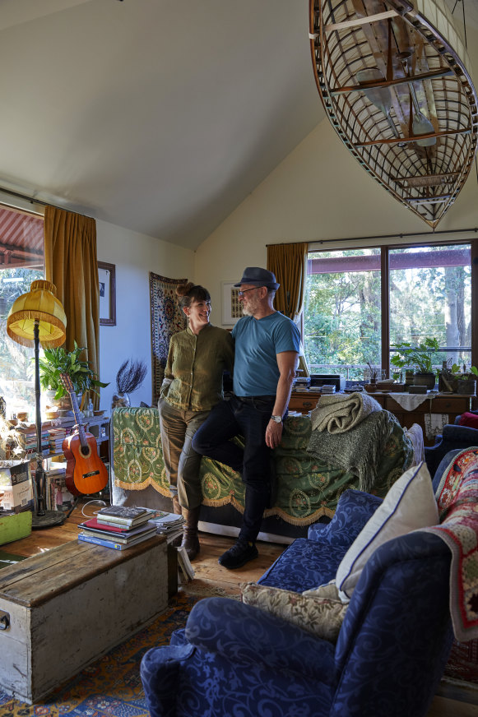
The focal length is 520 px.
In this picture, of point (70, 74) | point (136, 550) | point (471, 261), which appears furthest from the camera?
point (471, 261)

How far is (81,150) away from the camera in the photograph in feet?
15.5

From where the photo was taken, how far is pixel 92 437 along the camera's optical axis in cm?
420

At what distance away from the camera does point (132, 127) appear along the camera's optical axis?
16.1 ft

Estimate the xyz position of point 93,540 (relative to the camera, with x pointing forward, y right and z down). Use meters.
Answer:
(2.27, -0.63, 0.79)

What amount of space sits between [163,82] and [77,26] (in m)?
1.09

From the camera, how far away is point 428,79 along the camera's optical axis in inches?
119

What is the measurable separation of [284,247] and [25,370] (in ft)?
12.6

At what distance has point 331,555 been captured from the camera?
203cm

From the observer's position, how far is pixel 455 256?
6.52 m

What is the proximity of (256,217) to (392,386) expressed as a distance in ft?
10.3

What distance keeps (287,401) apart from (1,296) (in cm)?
303

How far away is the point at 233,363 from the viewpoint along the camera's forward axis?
324 cm

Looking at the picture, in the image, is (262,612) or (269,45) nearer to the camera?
(262,612)

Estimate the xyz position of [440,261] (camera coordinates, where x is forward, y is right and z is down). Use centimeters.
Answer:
(659, 253, -122)

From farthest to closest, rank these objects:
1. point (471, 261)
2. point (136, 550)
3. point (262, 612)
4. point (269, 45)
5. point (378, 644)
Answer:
point (471, 261), point (269, 45), point (136, 550), point (262, 612), point (378, 644)

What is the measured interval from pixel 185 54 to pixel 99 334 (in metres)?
2.74

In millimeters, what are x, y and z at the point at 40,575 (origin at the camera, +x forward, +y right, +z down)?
(1935, -731, 802)

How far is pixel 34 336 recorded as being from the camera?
3.70 meters

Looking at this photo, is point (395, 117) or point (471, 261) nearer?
point (395, 117)

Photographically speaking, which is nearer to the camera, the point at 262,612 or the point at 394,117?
the point at 262,612

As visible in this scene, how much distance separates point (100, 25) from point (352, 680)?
4.31m

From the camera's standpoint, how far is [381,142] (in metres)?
3.61
